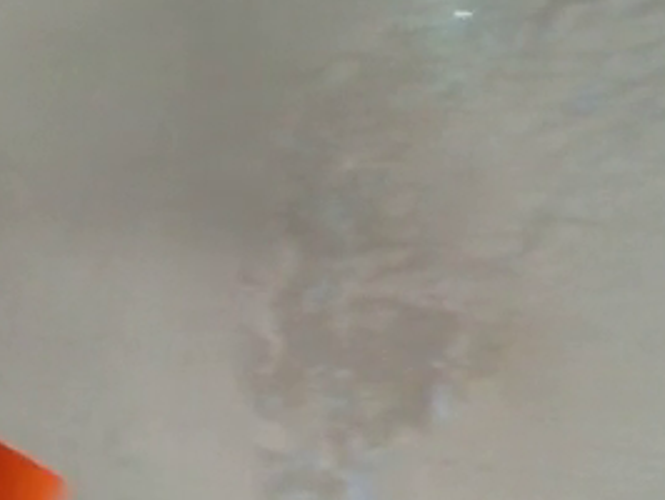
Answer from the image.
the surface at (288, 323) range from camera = 35.5 cm
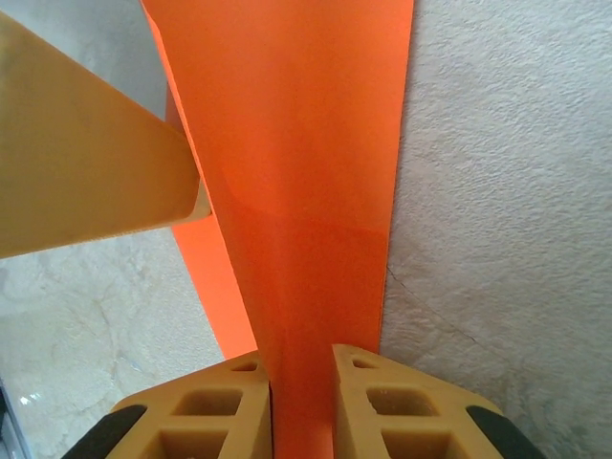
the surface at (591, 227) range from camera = 6.4 cm
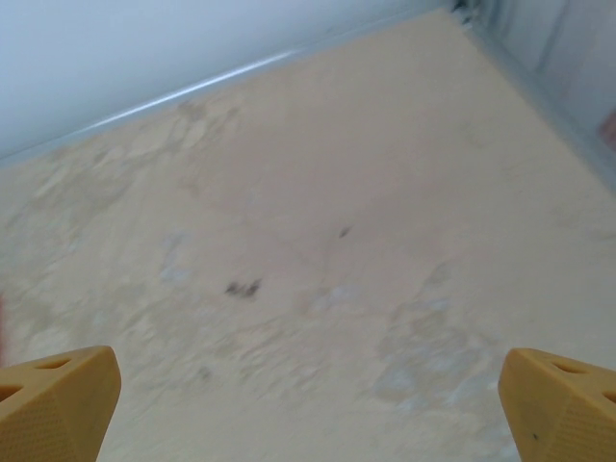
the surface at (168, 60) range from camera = 50.9 cm
